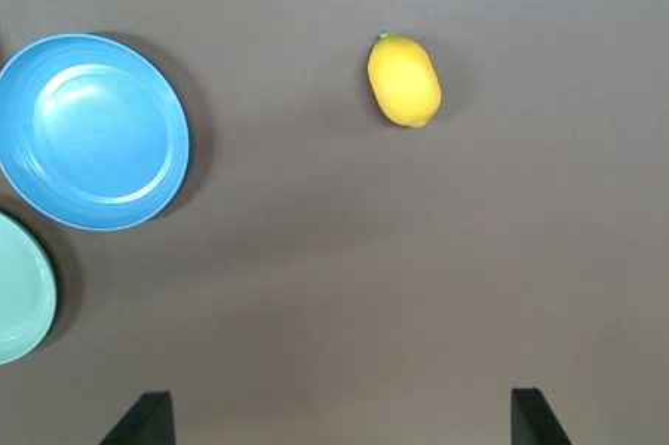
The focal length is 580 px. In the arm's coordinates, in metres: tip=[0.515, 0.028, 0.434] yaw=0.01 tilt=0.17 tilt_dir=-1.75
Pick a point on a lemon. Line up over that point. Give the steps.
Lemon: at (402, 76)
Where the gripper would land: (379, 129)
Gap right in the image ≈ 0.023 m
Gap up in the image ≈ 0.057 m
Image right, in the arm's axes = (cos(yaw), sin(yaw)) = (cos(0.01), sin(0.01)) = (1.000, 0.010)
Image up, in the arm's axes = (-sin(yaw), cos(yaw)) = (-0.010, 1.000)
Move = gap right × image right + gap up × image up = 0.023 × (1.000, 0.010) + 0.057 × (-0.010, 1.000) = (0.022, 0.057) m
New position = tip + move = (0.515, 0.028) + (0.022, 0.057) = (0.537, 0.085) m
Length of the move = √(0.022² + 0.057²) = 0.061 m
Already lined up (within 0.02 m)? 0.061 ≥ 0.02, so no
